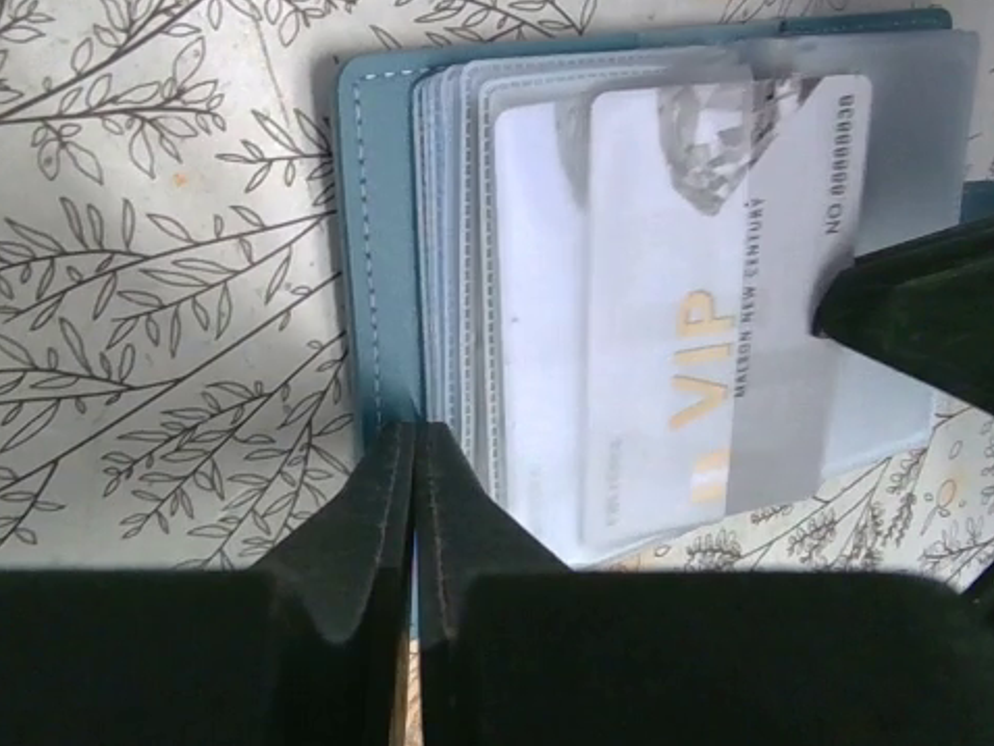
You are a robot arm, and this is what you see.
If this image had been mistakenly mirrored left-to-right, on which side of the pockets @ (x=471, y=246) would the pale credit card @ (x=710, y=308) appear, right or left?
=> left
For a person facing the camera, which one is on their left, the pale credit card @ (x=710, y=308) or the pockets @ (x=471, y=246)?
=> the pale credit card
